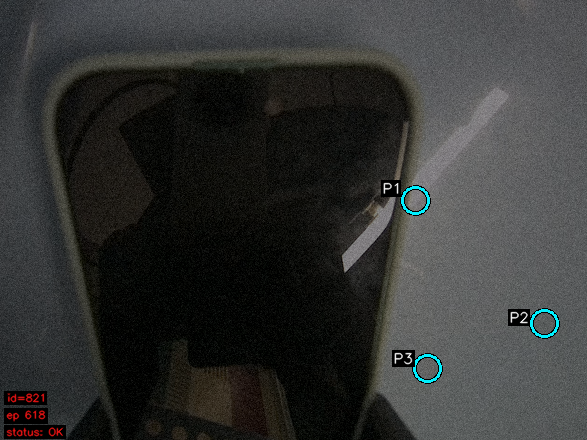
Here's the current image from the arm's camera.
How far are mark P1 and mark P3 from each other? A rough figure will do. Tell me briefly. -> 5 centimetres or so.
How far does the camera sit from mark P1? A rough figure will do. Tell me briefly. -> Roughly 8 centimetres.
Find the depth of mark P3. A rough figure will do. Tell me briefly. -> I'd say 10 centimetres.
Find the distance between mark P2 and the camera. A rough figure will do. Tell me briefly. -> Mark P2 sits about 10 centimetres away.
